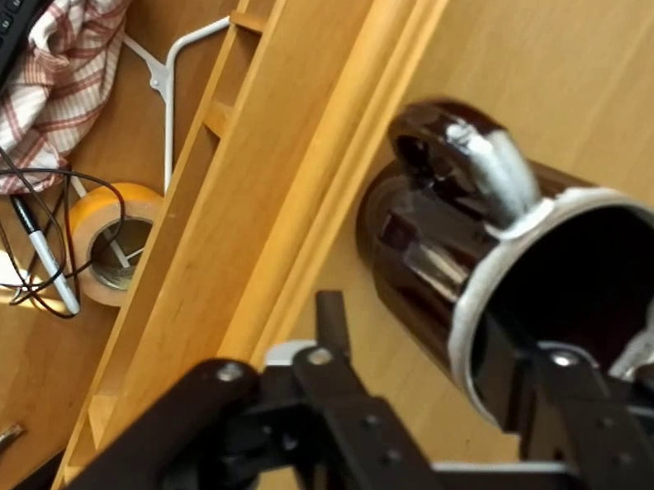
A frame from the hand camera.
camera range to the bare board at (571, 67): 25.5 centimeters
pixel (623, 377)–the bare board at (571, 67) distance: 13.0 centimeters
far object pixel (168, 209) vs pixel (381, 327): pixel (168, 209)
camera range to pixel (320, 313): 15.1 centimeters
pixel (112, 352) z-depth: 50.6 centimeters
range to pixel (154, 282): 49.4 centimeters
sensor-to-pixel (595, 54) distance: 25.8 centimeters
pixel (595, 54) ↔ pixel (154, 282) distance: 36.3 centimeters
